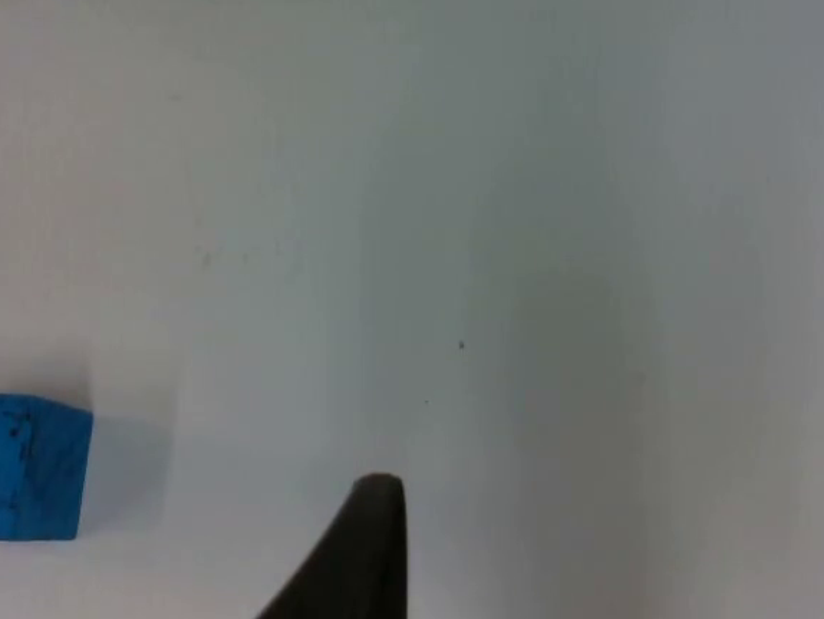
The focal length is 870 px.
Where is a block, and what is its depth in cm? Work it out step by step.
Location: (38, 467)
Edges: (39, 397), (39, 539)
Apparent span = 539 - 397 = 142 px
Actual span ≈ 5.1 cm
Depth = focal length × actual span / apparent span = 870 × 5.1 / 142 = 31.2 cm
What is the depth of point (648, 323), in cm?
36.0
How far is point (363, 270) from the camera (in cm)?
36.8
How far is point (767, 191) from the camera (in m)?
0.374
